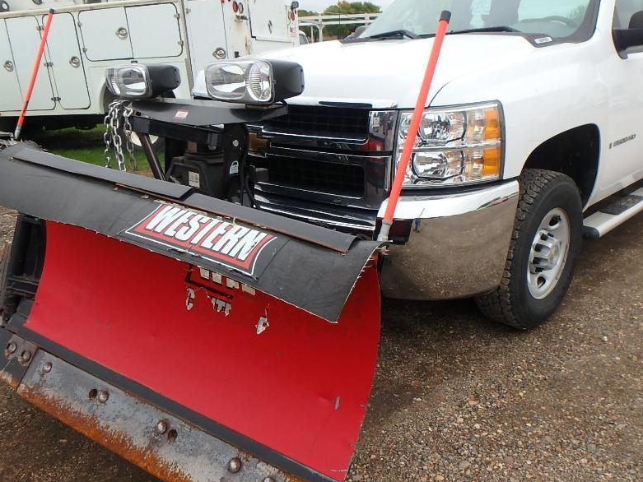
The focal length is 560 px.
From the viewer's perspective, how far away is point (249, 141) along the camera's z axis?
2.76 meters

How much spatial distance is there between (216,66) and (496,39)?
1431mm

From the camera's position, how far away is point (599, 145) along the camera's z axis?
2937mm

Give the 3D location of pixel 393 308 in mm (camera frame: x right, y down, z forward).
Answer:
(436, 401, 3340)

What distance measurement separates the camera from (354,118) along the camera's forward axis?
242 cm

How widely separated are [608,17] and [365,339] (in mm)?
2433

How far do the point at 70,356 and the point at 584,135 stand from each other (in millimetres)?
2668

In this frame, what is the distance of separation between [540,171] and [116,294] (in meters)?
2.05

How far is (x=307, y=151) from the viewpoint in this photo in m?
2.59

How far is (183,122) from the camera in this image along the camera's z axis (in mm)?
2355

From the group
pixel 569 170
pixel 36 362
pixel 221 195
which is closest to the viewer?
pixel 36 362

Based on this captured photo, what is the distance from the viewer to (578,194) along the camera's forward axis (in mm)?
2883

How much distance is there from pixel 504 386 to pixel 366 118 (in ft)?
4.49

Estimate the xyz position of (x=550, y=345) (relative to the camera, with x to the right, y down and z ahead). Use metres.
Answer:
(1.19, 0.54, 2.86)

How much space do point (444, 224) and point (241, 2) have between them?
651 centimetres

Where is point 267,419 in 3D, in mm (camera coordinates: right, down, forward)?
(-172, 582, 1847)

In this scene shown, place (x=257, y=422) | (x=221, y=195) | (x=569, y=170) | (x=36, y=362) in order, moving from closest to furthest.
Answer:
1. (x=257, y=422)
2. (x=36, y=362)
3. (x=221, y=195)
4. (x=569, y=170)

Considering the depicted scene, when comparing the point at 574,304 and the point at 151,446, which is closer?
the point at 151,446

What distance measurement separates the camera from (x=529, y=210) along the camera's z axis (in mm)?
2559

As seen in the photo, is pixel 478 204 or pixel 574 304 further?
pixel 574 304

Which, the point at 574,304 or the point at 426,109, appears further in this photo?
the point at 574,304

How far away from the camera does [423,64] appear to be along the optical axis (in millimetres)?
2424

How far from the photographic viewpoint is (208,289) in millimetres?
2093
